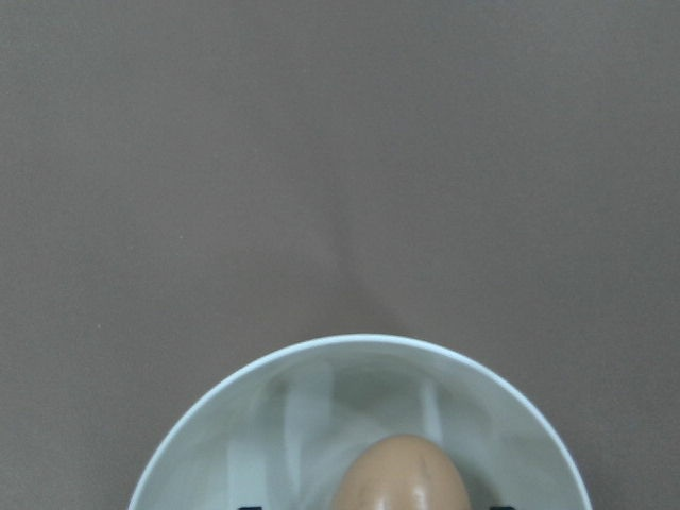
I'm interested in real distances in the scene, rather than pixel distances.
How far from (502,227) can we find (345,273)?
0.057 metres

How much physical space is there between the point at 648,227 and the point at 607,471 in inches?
3.40

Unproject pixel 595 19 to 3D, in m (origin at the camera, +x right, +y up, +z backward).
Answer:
(0.092, 0.086, -0.177)

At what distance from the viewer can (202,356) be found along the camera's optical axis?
168 millimetres

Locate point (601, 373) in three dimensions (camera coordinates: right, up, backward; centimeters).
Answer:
(9.1, -4.0, -17.2)

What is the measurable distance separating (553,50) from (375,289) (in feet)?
0.349

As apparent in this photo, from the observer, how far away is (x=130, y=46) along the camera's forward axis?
0.171m

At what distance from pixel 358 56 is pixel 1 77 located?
0.405ft

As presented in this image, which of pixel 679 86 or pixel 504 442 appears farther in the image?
pixel 679 86

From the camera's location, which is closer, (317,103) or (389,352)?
(389,352)

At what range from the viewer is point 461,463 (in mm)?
162

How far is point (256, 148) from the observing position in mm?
171

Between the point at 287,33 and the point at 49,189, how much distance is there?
3.86 inches

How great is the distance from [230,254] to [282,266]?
0.060 feet

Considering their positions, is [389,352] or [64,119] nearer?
[389,352]

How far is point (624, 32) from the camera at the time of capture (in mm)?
177

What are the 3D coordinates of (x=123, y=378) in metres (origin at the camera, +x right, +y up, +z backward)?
(-0.073, -0.041, -0.167)

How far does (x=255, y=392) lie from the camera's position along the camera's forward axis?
0.514 feet

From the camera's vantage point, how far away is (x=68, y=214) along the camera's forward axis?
0.168 meters

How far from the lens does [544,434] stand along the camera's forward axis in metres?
0.132

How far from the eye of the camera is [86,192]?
0.554 ft
